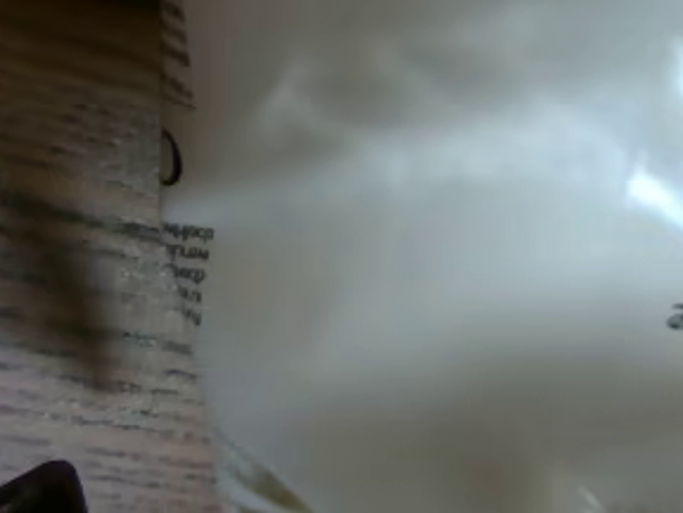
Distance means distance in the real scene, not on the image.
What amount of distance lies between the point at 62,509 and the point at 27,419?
2.1 centimetres

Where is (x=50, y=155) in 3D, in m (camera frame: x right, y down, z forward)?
(-0.033, -0.012, 0.095)

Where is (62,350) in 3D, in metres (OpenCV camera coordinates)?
(-0.036, 0.012, 0.109)

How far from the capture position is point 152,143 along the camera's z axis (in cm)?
9.6

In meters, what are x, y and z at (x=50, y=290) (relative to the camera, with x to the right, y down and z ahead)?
(-0.036, 0.004, 0.105)

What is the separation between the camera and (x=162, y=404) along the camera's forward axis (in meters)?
0.117

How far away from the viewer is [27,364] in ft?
0.361

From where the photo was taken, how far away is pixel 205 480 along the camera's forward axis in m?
0.126

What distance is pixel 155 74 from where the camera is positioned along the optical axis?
9.2 cm

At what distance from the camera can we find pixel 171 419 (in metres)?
0.118

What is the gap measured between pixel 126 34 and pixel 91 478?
0.067 meters

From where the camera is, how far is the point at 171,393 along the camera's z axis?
0.116 m

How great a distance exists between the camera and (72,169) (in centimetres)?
9.7

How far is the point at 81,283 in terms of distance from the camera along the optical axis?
10.5cm
